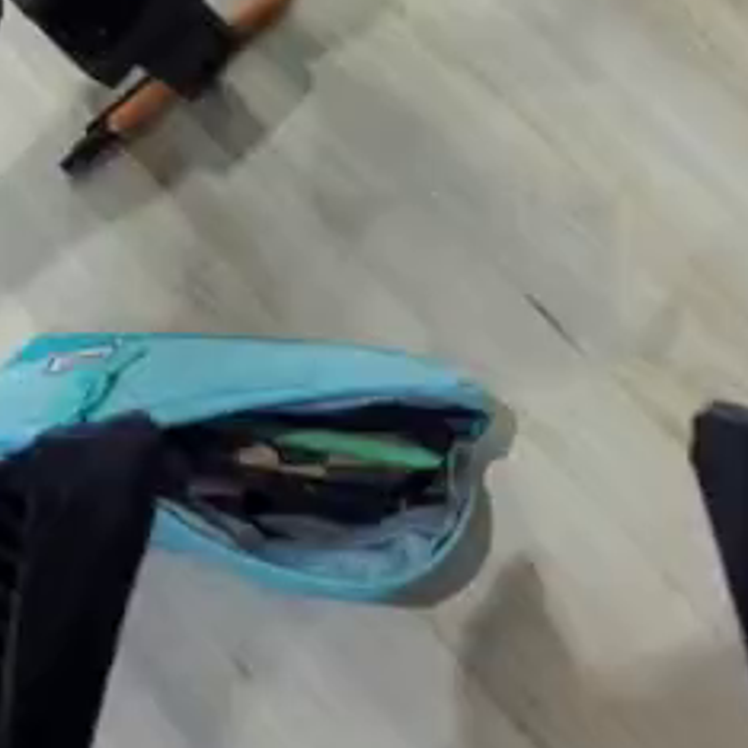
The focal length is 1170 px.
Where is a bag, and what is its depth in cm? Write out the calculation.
Position in the image: (324, 433)
Endpoints: (202, 557), (234, 336)
Apparent size = sqrt((234 - 202)**2 + (557 - 336)**2) = 223 px
True size ~ 9.6 cm
Depth = focal length * true size / apparent size = 1170 * 9.6 / 223 = 50.4 cm
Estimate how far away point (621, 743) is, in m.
0.496
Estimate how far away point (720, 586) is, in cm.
50.1
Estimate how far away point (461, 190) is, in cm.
55.4
